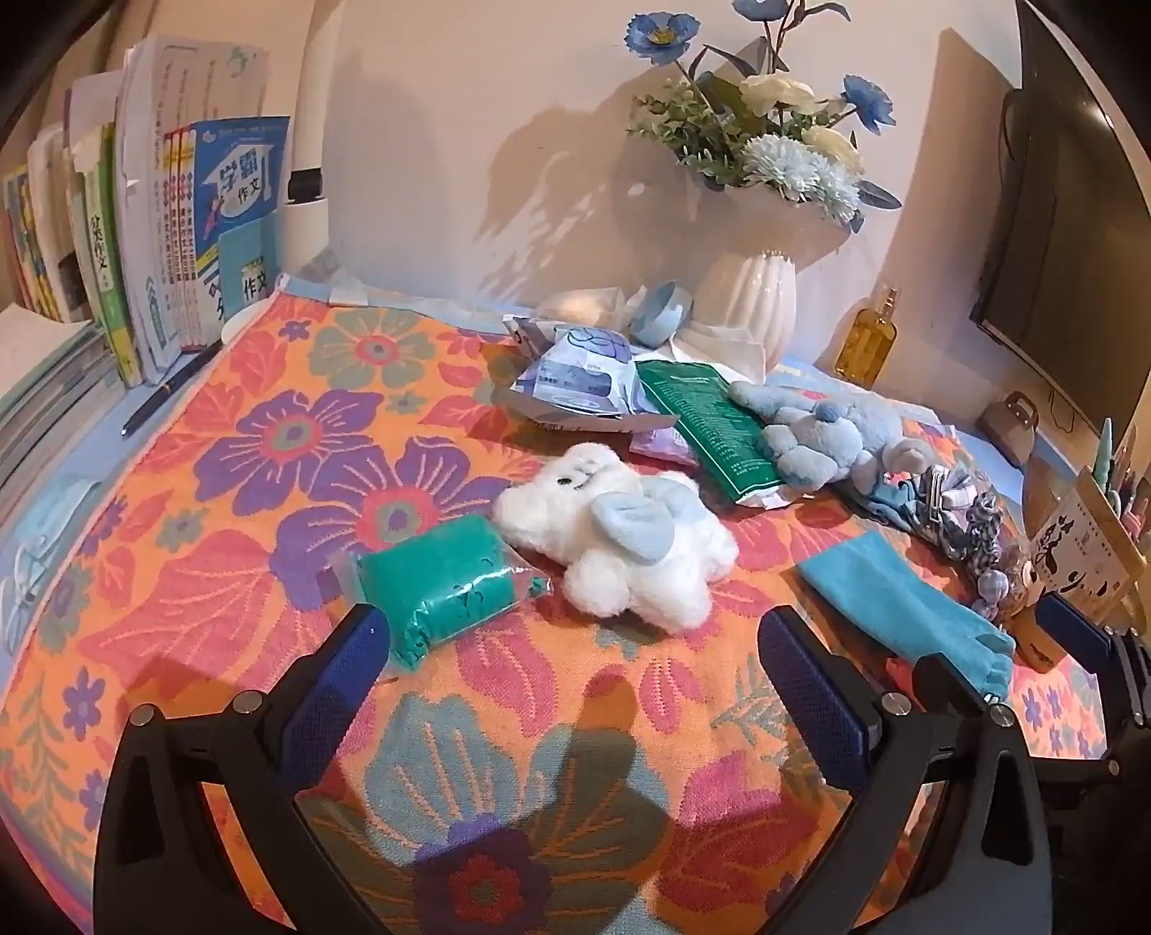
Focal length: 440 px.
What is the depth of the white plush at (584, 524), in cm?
18.0
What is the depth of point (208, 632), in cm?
12.0
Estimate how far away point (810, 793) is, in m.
0.115
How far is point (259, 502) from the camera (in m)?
0.173
